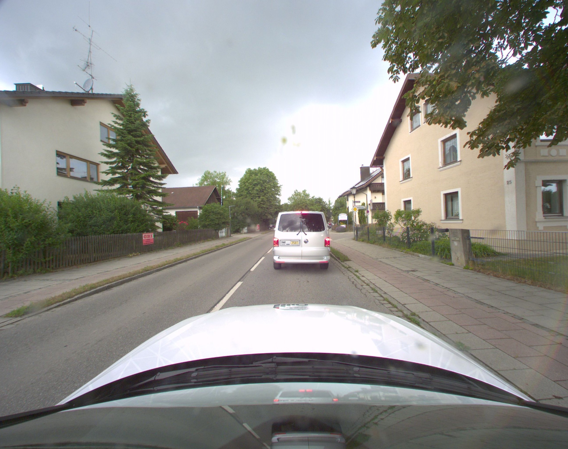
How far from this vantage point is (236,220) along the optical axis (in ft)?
109

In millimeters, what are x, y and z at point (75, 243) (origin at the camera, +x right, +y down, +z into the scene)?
(-7585, 726, 7585)

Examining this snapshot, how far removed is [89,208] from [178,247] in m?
5.03

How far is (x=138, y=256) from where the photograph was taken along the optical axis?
10.3m

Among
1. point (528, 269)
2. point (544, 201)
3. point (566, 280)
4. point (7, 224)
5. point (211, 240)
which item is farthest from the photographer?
point (211, 240)

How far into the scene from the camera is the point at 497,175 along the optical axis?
8526 mm

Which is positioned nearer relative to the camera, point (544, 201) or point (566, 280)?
point (566, 280)

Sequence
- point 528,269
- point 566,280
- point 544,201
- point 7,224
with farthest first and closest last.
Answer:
point 544,201, point 7,224, point 528,269, point 566,280

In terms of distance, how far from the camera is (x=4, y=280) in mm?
5626

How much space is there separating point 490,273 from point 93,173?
66.2 ft

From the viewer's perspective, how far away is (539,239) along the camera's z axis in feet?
25.9

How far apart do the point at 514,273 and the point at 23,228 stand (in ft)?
41.1

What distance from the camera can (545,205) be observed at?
843cm

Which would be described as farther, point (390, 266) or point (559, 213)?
point (559, 213)

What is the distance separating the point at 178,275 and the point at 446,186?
13.0 meters

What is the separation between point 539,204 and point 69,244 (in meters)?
17.6

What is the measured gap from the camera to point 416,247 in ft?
29.2

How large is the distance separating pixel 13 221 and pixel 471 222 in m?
16.4

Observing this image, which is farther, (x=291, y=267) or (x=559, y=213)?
(x=559, y=213)

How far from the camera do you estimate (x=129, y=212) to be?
1078 cm

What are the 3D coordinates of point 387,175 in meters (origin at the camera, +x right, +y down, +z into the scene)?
(7.95, -3.77, 16.97)

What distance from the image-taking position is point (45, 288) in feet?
16.7

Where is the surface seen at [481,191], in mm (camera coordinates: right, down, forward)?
(8391, -1347, 9235)
